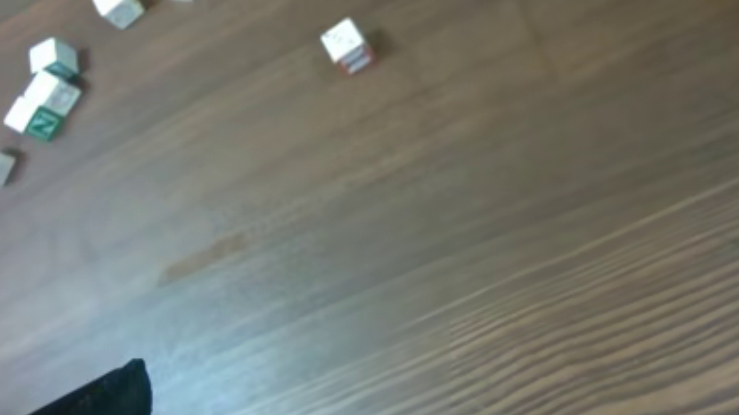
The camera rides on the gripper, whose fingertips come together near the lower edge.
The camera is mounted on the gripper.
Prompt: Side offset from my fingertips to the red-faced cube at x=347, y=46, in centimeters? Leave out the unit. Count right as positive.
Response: -8.3

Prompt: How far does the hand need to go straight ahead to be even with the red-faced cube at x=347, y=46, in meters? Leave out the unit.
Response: 0.430

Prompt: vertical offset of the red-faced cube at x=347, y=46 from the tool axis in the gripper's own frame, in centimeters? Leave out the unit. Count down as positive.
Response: 4.1

